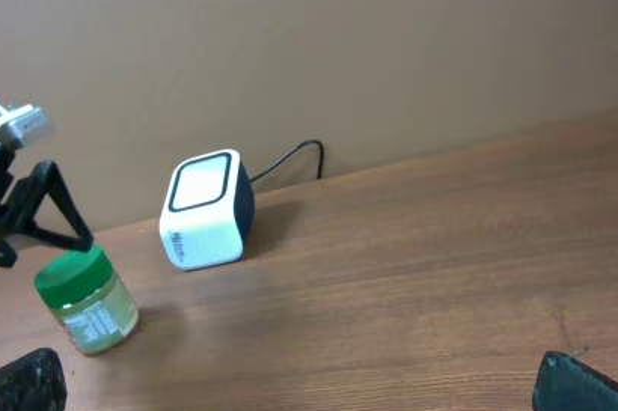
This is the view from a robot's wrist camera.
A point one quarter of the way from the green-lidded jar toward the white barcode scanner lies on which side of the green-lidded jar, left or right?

right

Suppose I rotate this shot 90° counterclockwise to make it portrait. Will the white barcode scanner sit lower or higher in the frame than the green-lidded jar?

higher

